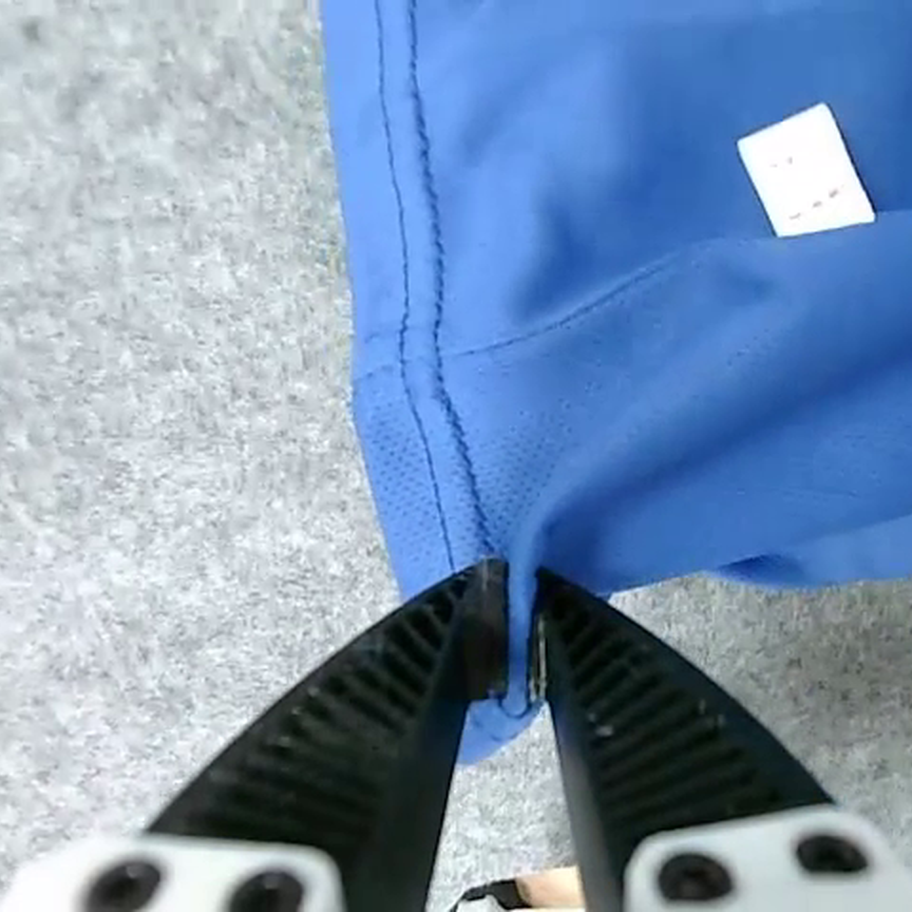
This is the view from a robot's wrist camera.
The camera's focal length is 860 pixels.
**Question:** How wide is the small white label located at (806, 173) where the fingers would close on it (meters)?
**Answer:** 0.017 m

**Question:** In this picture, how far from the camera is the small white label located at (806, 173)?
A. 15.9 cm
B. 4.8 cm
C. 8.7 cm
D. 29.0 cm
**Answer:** A.

